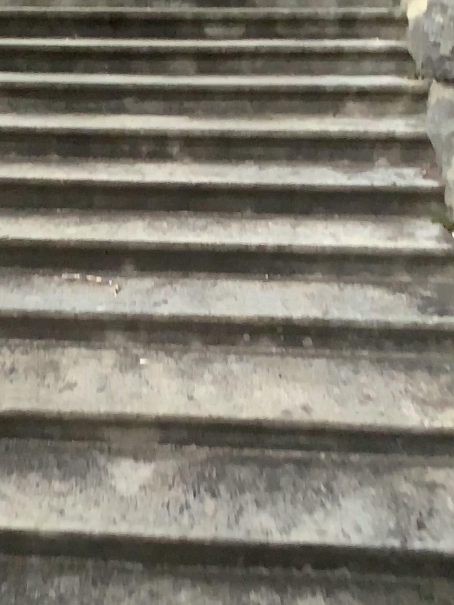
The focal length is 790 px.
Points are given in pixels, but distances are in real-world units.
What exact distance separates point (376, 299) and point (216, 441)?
29.2 inches

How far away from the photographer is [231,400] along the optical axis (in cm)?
227

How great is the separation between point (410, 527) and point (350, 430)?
1.09 ft

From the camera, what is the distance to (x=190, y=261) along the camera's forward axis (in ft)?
9.19

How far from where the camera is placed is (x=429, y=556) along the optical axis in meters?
1.93

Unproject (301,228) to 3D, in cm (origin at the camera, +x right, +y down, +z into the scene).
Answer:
(28, -27, 290)

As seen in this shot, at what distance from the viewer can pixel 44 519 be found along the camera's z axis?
1963mm

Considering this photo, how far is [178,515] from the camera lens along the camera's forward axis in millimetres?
1994

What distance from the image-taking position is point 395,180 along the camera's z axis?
9.90 feet

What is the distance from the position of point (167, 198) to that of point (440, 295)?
1095mm

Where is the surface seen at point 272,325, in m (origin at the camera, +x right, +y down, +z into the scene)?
(0.15, 0.07, 2.55)

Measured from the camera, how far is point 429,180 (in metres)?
3.00

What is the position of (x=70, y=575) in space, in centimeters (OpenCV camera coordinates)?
(-39, 68, 197)

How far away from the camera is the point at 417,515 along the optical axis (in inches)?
80.3

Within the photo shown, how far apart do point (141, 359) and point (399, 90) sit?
6.35ft

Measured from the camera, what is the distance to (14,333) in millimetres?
2552
